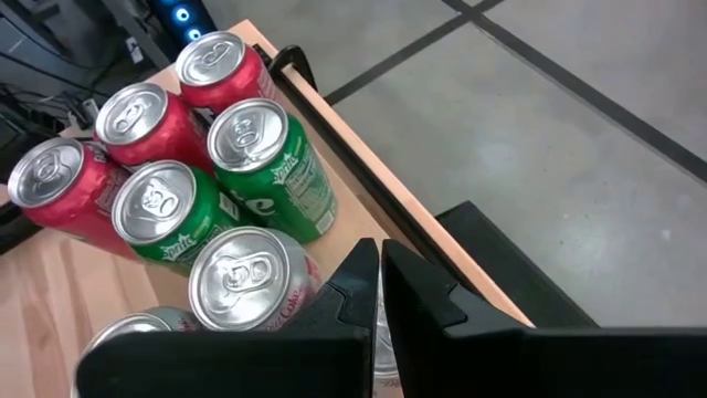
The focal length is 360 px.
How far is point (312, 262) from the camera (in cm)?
20.0
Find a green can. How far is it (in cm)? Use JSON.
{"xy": [271, 175], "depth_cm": 21.3}
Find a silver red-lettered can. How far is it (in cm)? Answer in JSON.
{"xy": [254, 278], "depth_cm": 18.0}
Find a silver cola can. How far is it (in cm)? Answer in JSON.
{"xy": [162, 318], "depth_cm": 18.1}
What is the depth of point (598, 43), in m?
1.594
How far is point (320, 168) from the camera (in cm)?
26.1
